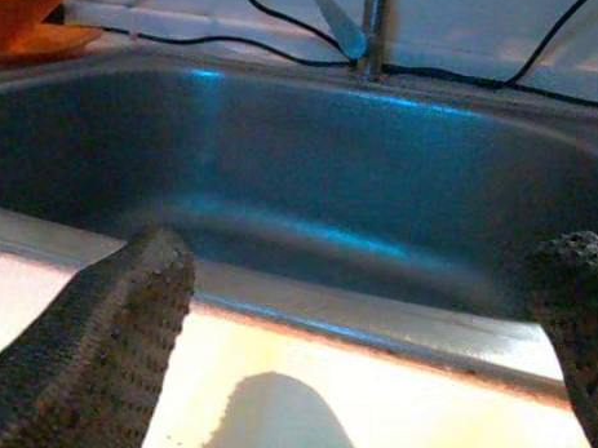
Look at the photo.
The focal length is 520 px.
> How far back from the lens is pixel (x=45, y=279)?
17.3 cm
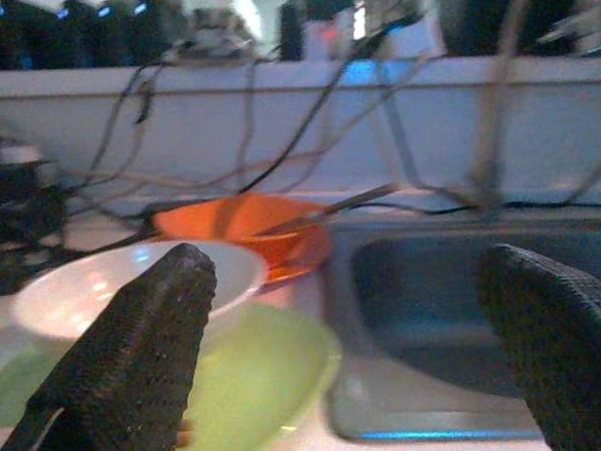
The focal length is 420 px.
> How far back from the lens is pixel (x=568, y=408)?
6.9 cm
